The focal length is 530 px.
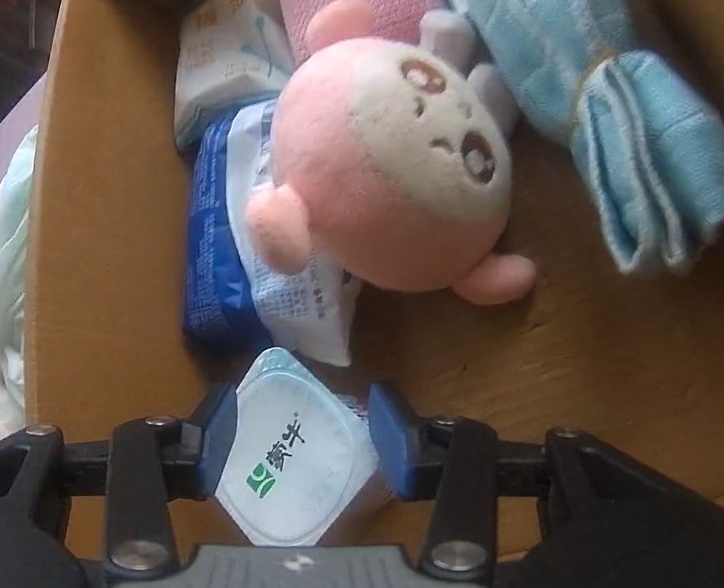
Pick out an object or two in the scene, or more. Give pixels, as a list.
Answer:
- pink plush toy (392, 167)
- white yogurt cup (291, 458)
- blue-white packet (234, 248)

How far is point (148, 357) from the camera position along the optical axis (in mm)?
241

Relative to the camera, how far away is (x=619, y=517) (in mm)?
64

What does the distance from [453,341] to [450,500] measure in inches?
6.75

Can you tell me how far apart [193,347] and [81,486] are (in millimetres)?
186

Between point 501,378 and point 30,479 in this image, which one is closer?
point 30,479

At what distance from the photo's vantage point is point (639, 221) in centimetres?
15.7

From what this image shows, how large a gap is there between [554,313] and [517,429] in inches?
2.04

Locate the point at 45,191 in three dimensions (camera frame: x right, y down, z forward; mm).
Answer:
(-149, -48, 220)

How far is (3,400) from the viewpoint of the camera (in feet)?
0.878

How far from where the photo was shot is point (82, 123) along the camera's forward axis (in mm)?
251

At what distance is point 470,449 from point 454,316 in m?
0.158

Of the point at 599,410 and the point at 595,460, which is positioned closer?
the point at 595,460

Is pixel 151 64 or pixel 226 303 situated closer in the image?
pixel 226 303

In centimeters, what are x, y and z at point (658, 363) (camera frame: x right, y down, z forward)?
(12.4, 2.9, 19.9)

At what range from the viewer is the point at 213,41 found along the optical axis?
30.7 cm

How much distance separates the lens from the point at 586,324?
21.7 centimetres

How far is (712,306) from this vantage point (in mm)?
191
